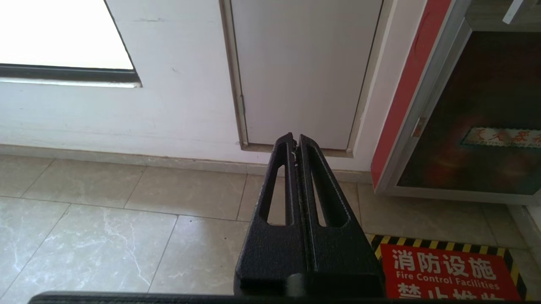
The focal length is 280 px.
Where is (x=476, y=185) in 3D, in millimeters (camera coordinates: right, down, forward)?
(836, 128, 1108)

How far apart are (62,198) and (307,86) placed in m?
1.369

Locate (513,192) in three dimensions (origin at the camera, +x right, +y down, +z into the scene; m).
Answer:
(0.985, 0.158, 1.109)

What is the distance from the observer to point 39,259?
121.1 cm

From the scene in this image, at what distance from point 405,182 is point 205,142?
933mm

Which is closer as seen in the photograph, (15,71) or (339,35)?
(339,35)

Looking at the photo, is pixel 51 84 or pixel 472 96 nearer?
pixel 472 96

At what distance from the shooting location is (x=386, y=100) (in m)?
1.071

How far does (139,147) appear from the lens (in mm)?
1474

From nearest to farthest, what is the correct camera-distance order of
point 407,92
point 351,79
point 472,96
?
point 472,96 → point 407,92 → point 351,79

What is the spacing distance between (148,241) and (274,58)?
3.199 ft

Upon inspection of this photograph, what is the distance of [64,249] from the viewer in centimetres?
123.8

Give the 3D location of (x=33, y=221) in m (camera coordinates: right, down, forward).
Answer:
(-1.155, 0.331, 1.342)

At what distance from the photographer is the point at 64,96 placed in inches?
50.33

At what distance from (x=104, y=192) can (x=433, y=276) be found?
1.601 meters

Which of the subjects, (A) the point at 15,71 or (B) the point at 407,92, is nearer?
(B) the point at 407,92

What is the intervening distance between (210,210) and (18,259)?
0.849 meters

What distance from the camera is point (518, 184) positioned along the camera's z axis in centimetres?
107.3

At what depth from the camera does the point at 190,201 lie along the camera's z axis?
139.5 centimetres

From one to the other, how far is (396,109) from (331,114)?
0.275 meters

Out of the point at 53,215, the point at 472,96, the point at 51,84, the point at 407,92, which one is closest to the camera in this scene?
the point at 472,96

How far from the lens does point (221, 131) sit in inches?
51.52

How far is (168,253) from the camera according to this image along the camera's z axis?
121.7cm
